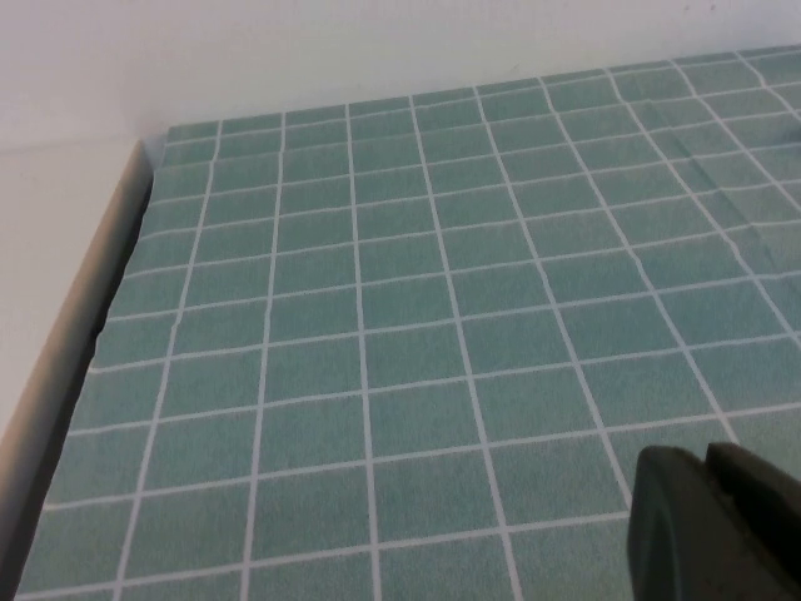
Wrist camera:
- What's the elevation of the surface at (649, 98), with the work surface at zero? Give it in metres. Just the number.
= 0.000
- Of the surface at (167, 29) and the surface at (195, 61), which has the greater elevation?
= surface at (167, 29)
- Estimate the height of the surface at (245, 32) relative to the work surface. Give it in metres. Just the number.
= 0.062
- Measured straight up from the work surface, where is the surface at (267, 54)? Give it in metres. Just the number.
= 0.045
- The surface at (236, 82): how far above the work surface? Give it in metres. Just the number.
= 0.028
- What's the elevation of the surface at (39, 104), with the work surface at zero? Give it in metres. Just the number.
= 0.031
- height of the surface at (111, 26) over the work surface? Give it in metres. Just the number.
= 0.079
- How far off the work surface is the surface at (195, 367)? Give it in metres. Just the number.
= 0.000
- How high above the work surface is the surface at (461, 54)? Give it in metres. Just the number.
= 0.026
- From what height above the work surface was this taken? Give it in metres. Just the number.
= 0.243
